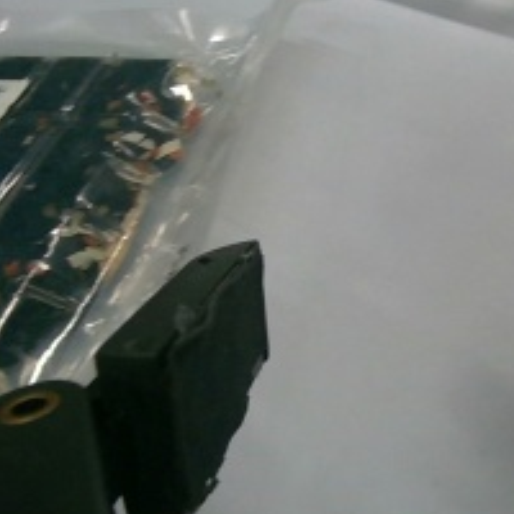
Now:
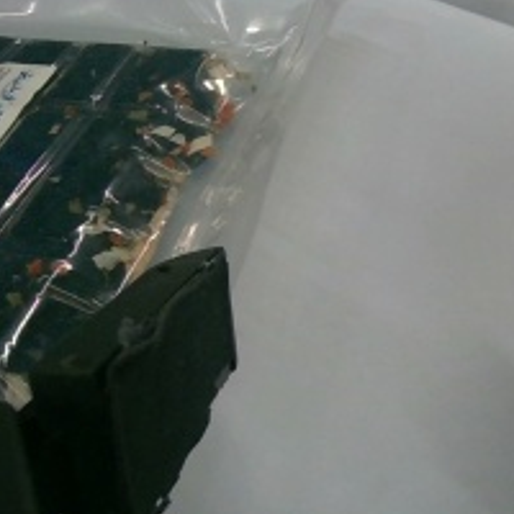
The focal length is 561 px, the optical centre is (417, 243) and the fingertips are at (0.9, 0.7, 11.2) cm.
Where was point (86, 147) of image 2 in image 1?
[58, 156]
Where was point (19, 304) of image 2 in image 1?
out of view
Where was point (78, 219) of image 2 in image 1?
[52, 223]
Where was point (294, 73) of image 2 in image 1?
[252, 76]
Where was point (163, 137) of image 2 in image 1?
[132, 143]
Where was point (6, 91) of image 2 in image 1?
out of view
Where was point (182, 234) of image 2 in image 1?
[152, 233]
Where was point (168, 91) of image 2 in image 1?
[136, 99]
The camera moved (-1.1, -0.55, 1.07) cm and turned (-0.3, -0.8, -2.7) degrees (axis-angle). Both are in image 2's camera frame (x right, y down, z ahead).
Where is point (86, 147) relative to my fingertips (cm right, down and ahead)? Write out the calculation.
Same point in image 1: (58, 156)
Lens distortion: small, but the shift is too small to rely on once the turn is undone
Estimated depth ≈ 17.8 cm
Right of the camera = (x - centre x) · depth / focal length = (86 - 417) · 17.8 / 561 = -10.5 cm
Down from the camera = (y - centre y) · depth / focal length = (147 - 243) · 17.8 / 561 = -3.0 cm
From the fingertips = (right, down, depth) - fingertips = (-10.5, -3.0, 17.8) - (0.9, 0.7, 11.2) = (-11.4, -3.7, 6.6) cm
Between the fingers? no
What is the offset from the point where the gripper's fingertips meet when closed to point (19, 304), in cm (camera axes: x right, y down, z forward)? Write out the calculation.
Same point in image 1: out of view, so can't triangulate
Estimated depth ≈ 14.7 cm
Right of the camera ≈ -10.6 cm
Down from the camera ≈ 1.6 cm
From the fingertips = (right, down, depth) - fingertips = (-10.6, 1.6, 14.7) - (0.9, 0.7, 11.2) = (-11.5, 0.9, 3.5) cm
Between the fingers? no
